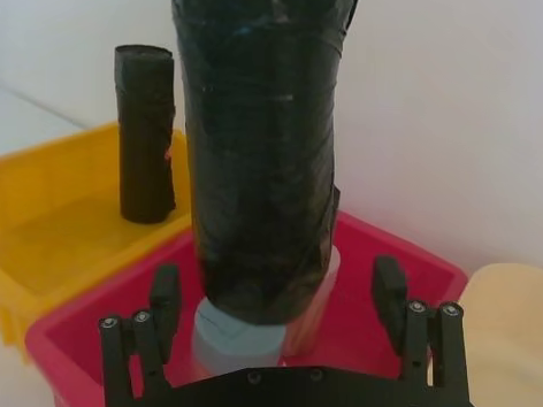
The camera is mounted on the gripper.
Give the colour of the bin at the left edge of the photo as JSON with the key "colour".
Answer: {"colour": "yellow"}
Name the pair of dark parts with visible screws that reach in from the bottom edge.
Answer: The gripper's fingers
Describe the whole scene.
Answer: A gripper with two dark fingers is over a pinkish-red bin that holds a pale, round-topped object and another pale item, with a large black-wrapped cylinder in front of them. To the left is a yellow bin with a smaller black cylinder by it, and a cream-coloured container is partly visible on the right. The wall behind is plain and pale.
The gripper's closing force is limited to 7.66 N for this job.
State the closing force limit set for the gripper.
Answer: The gripper's closing force limit is 7.66 N.
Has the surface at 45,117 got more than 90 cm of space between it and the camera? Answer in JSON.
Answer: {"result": false}
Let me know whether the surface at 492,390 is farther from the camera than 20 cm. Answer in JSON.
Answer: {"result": true}
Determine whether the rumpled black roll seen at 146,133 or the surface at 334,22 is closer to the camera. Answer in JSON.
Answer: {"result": "surface at 334,22"}
